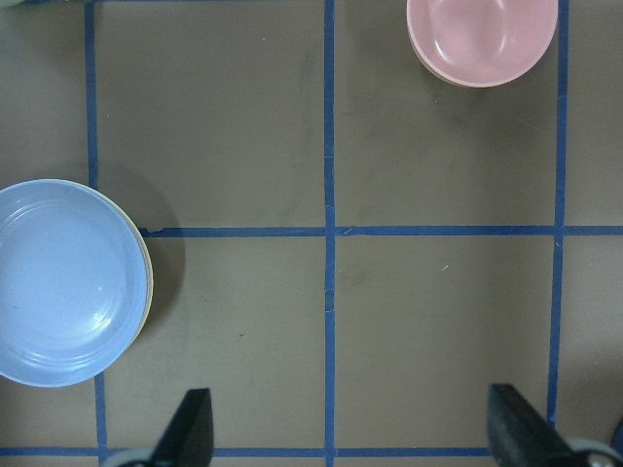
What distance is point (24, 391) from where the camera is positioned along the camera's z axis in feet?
1.602

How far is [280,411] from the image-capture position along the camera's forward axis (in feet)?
1.590

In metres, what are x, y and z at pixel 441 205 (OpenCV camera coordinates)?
(0.133, -0.029, 0.469)

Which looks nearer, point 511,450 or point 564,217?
point 511,450

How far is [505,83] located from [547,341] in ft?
0.882

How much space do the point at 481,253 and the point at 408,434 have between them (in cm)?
20.8

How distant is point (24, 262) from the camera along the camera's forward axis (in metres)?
0.471

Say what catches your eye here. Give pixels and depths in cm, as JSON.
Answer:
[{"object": "cream-white plate", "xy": [148, 279], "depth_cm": 45.0}]

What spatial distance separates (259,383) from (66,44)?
0.406 m

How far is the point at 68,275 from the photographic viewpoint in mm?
472

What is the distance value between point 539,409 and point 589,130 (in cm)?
29.7

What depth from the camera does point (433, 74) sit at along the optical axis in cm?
46.2

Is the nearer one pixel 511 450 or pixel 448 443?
pixel 511 450

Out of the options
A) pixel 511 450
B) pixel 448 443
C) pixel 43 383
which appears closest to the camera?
pixel 511 450

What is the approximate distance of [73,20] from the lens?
18.15 inches

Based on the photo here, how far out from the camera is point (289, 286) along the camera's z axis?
1.562 ft

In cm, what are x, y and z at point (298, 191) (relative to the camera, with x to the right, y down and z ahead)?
(-1.6, -4.4, 47.0)

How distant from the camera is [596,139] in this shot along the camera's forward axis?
1.525ft
